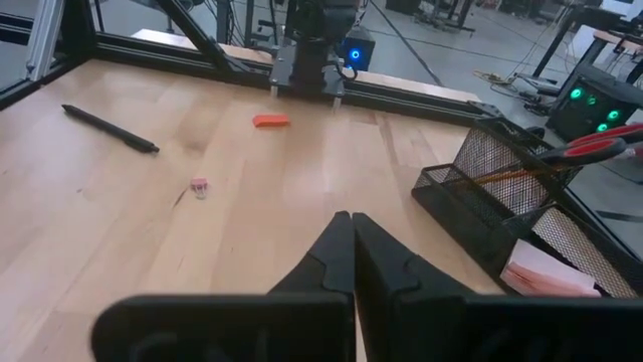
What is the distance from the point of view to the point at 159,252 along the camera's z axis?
0.876ft

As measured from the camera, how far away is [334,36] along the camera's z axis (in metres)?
0.508

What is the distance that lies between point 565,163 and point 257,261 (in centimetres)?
29.6

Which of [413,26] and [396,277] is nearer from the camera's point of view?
[396,277]

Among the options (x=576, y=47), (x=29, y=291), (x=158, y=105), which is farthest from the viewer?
(x=576, y=47)

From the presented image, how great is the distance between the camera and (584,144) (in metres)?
0.302

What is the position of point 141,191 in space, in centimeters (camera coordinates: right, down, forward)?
(-17.5, 1.1, 31.7)

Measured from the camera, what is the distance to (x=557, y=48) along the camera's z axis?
369.5 cm

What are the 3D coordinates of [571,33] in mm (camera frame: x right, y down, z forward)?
(2807, -1643, 3635)

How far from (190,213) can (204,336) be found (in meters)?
0.292

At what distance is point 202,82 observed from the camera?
526mm

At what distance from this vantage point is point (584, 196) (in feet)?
7.339

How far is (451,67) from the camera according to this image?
12.837ft

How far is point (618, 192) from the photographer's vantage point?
2.361 metres

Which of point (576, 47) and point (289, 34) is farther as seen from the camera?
point (576, 47)

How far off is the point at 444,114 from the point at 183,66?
1.496 ft

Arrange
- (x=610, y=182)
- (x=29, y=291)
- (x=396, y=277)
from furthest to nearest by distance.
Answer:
(x=610, y=182) → (x=29, y=291) → (x=396, y=277)

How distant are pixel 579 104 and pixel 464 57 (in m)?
1.682

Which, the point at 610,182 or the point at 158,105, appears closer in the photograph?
the point at 158,105

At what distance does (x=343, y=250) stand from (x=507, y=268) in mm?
302

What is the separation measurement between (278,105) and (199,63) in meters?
0.155

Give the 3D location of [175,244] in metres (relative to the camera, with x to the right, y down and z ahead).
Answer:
(-0.123, 0.054, 0.276)

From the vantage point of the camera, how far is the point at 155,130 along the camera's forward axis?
0.402 metres
